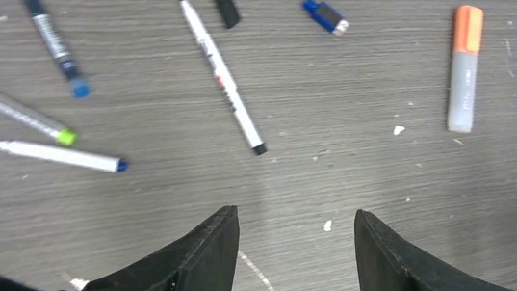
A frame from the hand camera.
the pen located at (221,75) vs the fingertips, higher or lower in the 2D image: Higher
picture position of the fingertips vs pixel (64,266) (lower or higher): Higher
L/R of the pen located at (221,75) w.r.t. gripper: Left
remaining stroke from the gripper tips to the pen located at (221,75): 157 millimetres
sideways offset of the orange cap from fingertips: 154 millimetres right
